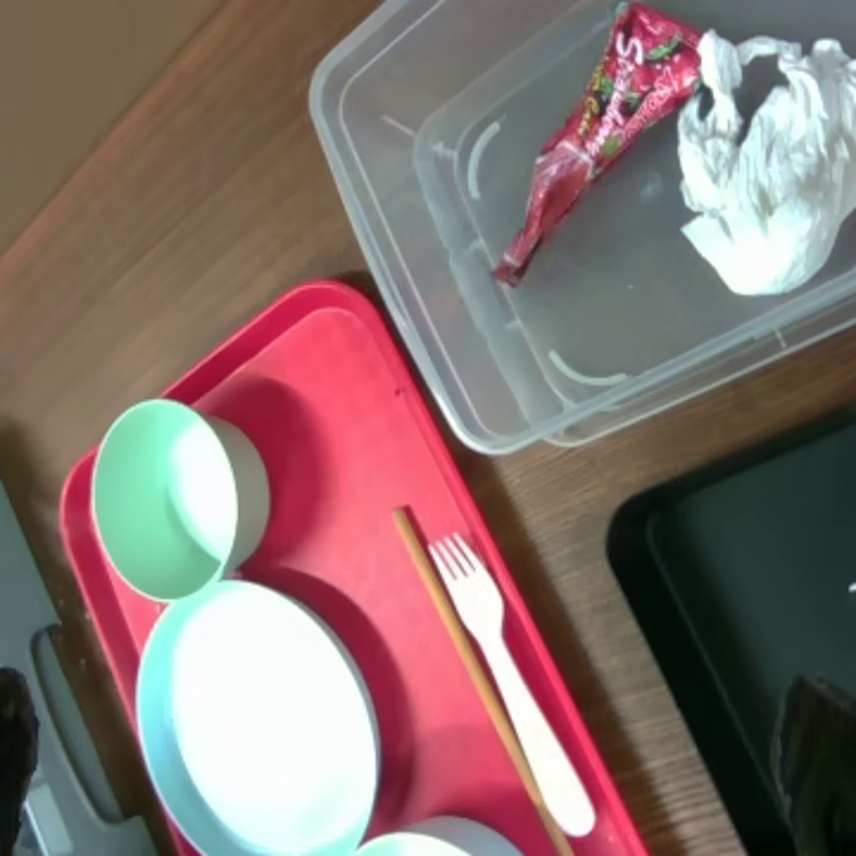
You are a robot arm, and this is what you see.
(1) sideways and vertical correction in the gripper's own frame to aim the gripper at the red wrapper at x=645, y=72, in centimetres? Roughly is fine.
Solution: 11 to the right / 7 up
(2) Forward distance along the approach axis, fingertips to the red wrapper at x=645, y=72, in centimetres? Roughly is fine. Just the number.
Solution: 30
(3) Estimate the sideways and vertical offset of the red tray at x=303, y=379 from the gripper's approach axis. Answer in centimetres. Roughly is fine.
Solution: 6 to the left / 9 down
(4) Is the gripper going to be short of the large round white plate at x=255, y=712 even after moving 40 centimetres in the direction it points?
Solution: No
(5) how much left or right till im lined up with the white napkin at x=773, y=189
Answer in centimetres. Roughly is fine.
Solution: 14 to the right
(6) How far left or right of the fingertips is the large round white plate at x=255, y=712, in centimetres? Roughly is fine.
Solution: 9 to the left
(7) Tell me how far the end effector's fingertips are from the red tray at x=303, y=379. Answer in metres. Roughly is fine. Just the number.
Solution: 0.37
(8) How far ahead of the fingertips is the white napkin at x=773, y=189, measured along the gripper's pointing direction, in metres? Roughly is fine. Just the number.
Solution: 0.24
